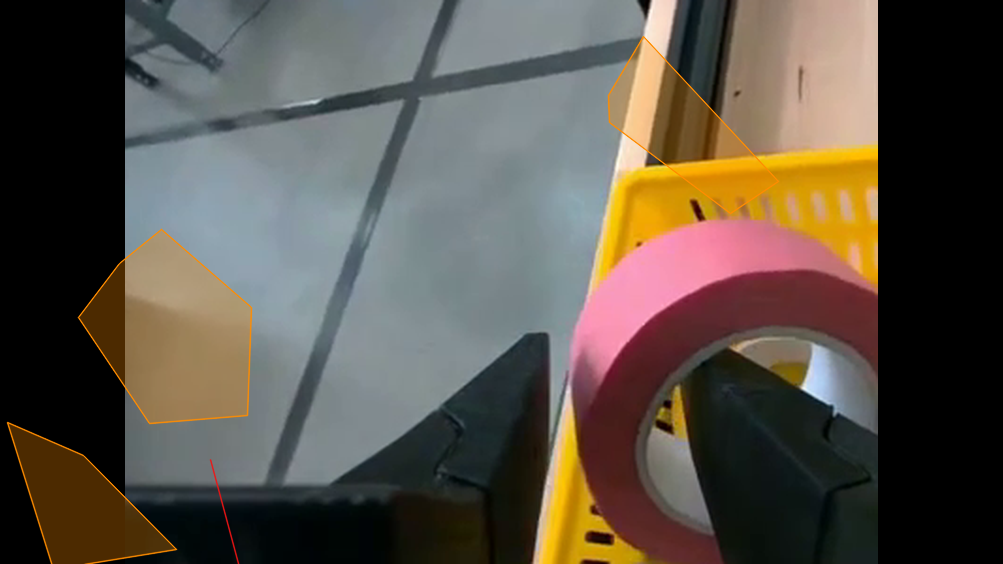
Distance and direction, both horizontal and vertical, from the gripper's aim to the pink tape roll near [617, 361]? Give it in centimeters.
left by 0.3 centimeters / up by 0.9 centimeters
